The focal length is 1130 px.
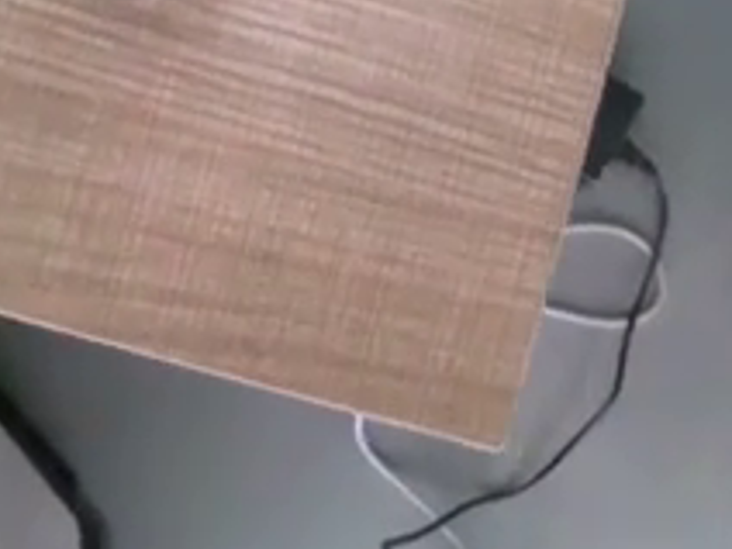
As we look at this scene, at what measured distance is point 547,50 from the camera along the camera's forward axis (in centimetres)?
30.2

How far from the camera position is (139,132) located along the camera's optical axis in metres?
0.284

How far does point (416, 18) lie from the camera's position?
0.295 metres

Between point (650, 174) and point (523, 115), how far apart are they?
83.7 centimetres

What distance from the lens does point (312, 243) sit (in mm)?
292

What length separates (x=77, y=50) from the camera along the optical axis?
28.0cm

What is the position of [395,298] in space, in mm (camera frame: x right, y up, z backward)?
(7, -6, -296)

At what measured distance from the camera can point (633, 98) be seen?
1.082 metres

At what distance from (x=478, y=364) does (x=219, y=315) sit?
69 millimetres

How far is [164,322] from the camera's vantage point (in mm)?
287

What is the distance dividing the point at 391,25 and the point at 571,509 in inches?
34.52

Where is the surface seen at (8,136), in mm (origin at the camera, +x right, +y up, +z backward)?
(-90, 35, -278)

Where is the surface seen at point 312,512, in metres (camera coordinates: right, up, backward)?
(-0.050, -0.215, -1.049)

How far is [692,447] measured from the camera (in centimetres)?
112.3

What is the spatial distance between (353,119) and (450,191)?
0.032m

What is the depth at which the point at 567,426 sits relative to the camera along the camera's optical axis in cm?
109.5

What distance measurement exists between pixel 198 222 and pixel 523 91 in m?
0.093

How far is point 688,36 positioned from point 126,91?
36.44 inches
